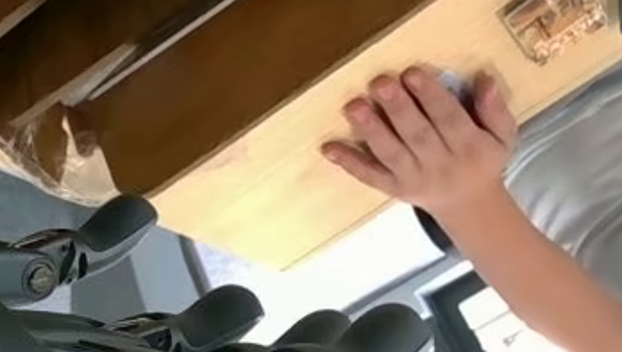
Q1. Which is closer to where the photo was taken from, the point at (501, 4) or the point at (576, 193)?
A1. point at (501, 4)

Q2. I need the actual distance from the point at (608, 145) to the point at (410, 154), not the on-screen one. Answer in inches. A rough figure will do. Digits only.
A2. 21

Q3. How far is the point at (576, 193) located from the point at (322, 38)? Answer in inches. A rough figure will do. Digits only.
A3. 34

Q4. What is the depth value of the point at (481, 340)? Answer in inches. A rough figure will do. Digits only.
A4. 142

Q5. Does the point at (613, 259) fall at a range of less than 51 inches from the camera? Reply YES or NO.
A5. YES

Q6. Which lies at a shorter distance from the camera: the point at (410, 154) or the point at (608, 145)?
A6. point at (410, 154)

